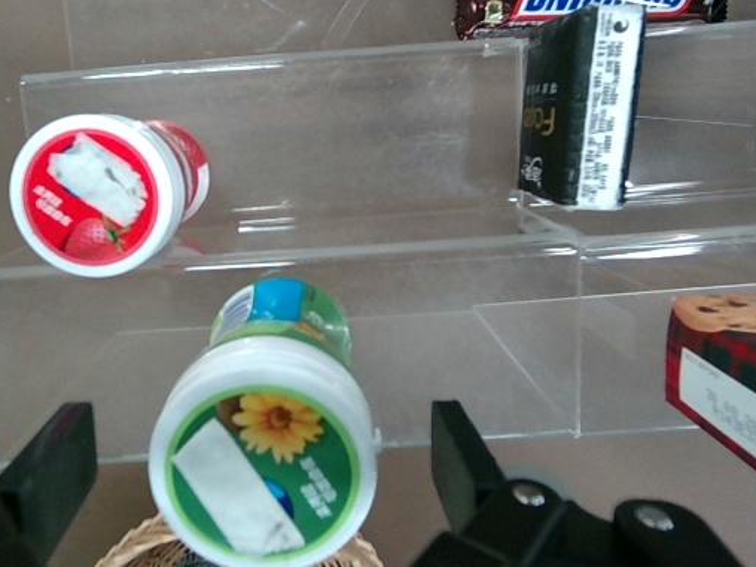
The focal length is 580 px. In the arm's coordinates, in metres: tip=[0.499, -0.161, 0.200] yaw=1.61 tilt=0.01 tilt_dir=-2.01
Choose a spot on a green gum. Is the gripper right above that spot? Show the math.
Green gum: at (265, 457)
Where the gripper would land: (265, 407)
Error right in the picture ≈ 0.002 m
Error up in the picture ≈ -0.001 m
Picture right, in the arm's axes = (cos(yaw), sin(yaw)) = (cos(1.61), sin(1.61)) = (-0.039, 0.999)
Picture up, in the arm's axes = (-sin(yaw), cos(yaw)) = (-0.999, -0.039)
Move = error right × picture right + error up × picture up = 0.002 × (-0.039, 0.999) + (-0.001) × (-0.999, -0.039) = (0.001, 0.002) m
New position = tip + move = (0.499, -0.161) + (0.001, 0.002) = (0.500, -0.159) m
Length of the move = √(0.001² + 0.002²) = 0.002 m
Lined up (within 0.02 m)? 0.002 < 0.02, so yes
